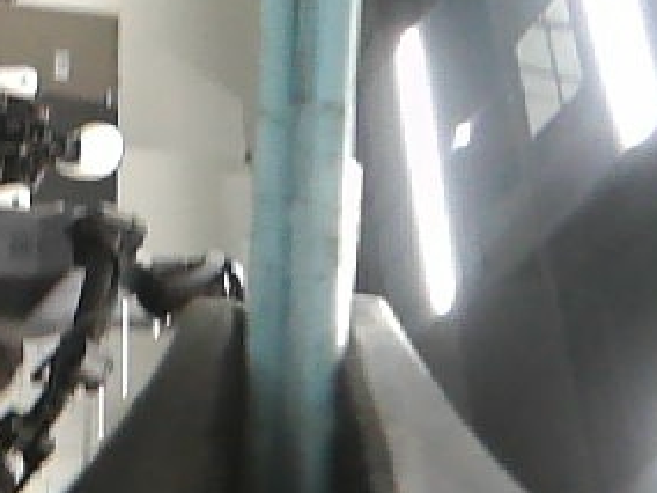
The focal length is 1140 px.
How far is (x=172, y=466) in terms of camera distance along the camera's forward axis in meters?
0.086

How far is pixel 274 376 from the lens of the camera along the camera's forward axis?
0.100 metres

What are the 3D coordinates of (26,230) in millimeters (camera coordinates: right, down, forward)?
(-578, -31, 2160)

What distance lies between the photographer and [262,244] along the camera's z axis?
9.8 cm

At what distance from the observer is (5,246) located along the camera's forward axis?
84.14 inches

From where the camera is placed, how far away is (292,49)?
0.307 ft

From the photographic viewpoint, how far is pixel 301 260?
0.318 ft

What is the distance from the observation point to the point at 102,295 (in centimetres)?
199.7

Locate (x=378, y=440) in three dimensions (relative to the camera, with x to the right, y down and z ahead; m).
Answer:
(0.004, 0.015, 0.094)

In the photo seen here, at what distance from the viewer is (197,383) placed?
0.098 m

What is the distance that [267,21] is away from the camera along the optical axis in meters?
0.096

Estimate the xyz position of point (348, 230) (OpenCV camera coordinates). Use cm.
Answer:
(0.2, -0.1, 10.0)
